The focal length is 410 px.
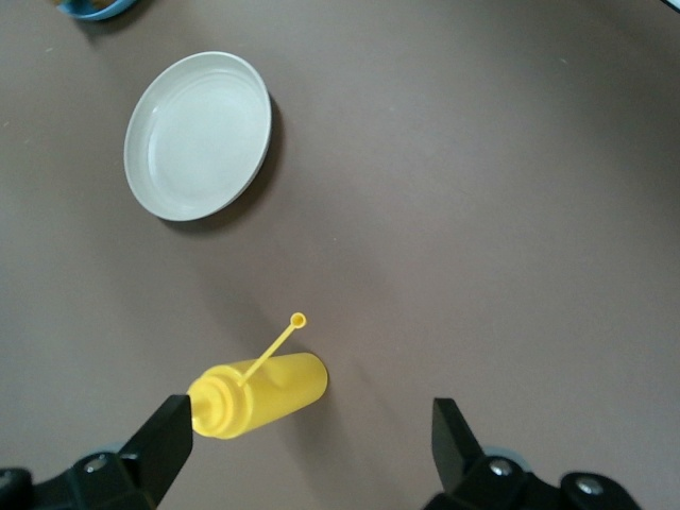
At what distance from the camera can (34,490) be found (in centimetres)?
10.2

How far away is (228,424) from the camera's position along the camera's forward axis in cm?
25.7

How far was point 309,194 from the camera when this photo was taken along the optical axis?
0.428 meters

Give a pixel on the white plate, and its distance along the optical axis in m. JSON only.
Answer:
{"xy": [200, 134], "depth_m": 0.482}

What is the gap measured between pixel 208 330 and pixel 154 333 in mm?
75

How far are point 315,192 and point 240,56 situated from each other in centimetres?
20.6

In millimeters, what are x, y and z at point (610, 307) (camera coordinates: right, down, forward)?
(212, 40, 322)

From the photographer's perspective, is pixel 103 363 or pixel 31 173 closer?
pixel 103 363

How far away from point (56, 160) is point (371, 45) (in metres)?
0.462

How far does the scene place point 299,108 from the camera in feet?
1.472

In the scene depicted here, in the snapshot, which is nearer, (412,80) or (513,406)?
(513,406)

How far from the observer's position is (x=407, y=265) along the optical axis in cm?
38.3

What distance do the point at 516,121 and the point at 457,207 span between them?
0.306 ft

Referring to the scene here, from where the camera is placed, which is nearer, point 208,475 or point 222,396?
point 222,396

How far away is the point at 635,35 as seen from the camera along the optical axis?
0.346 metres

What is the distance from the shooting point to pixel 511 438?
332 millimetres

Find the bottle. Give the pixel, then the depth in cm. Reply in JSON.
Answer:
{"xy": [260, 395], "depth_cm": 28.2}

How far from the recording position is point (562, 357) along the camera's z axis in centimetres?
32.8

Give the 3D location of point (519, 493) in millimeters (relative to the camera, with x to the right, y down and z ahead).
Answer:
(41, 55, 95)
